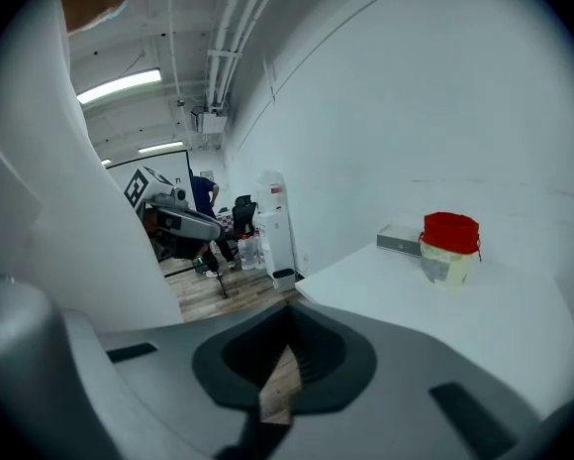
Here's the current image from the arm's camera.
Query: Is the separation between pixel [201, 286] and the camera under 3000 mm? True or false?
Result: true
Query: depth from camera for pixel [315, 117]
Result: ~94.9 cm
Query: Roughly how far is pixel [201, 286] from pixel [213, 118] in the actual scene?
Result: ~297.0 cm
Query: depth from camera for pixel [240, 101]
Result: ~203.4 cm
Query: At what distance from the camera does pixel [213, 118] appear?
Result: ~231.9 cm
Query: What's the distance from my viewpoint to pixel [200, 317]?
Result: ~124.8 cm
